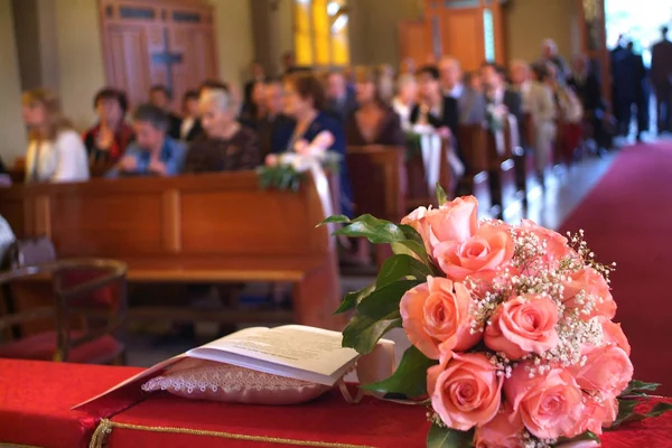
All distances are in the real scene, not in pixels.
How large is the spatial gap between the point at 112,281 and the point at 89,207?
202 cm

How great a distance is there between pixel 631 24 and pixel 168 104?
12.2 m

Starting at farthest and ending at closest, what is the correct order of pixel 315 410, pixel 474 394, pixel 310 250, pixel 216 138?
pixel 216 138
pixel 310 250
pixel 315 410
pixel 474 394

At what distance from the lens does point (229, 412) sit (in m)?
1.45

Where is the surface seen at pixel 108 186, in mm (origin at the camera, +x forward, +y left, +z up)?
(5301, 1289, 212)

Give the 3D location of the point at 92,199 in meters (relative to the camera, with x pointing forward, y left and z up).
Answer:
(5.32, 1.38, 0.14)

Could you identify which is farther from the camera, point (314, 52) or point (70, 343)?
point (314, 52)

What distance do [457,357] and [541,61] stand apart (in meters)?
13.0

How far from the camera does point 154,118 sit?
5.80 metres

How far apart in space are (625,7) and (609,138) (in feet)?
13.2

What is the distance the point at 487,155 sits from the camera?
29.6ft

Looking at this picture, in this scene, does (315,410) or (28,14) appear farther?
(28,14)

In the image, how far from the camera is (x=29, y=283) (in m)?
4.73

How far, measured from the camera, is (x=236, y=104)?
5.90m

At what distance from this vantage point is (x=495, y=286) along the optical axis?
46.1 inches

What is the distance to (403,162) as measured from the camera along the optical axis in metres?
6.71

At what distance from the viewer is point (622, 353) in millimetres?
1195

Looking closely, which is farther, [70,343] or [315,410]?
[70,343]

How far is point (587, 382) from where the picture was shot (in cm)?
118

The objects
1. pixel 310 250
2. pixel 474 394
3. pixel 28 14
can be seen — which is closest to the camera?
pixel 474 394

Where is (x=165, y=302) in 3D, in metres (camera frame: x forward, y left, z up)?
(5.51, 1.00, -0.46)

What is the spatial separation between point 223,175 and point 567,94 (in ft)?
31.9

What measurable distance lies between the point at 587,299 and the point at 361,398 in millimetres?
434
